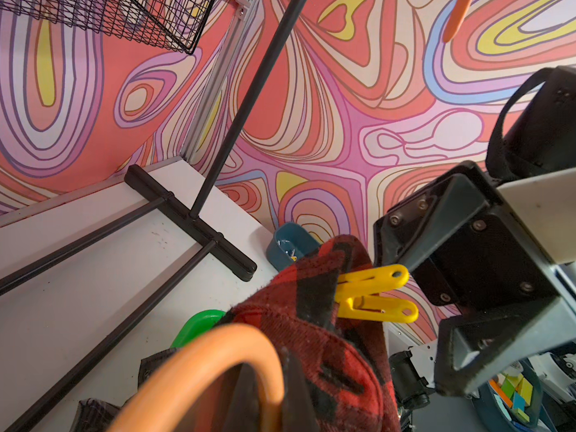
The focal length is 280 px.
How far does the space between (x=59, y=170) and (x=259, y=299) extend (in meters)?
0.58

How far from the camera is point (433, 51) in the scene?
647mm

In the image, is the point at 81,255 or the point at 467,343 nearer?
the point at 467,343

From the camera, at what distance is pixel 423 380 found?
510mm

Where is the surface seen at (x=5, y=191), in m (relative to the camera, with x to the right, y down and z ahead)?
(-0.488, -0.040, 0.418)

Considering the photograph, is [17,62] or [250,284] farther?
[250,284]

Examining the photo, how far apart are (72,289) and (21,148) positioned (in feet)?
0.77

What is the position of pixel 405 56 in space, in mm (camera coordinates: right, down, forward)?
(256, -336, 663)

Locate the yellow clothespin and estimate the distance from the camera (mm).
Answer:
(374, 294), 148 mm

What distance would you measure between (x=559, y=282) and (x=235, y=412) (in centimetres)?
19.5

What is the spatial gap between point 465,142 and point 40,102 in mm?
847

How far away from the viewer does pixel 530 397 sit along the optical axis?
2.943 ft

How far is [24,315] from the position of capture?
34.4cm

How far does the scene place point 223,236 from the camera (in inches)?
25.64

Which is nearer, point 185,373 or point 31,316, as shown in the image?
point 185,373

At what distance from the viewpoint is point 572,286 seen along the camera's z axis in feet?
0.57

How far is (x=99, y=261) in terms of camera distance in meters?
0.46

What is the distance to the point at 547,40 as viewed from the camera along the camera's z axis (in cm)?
59.6
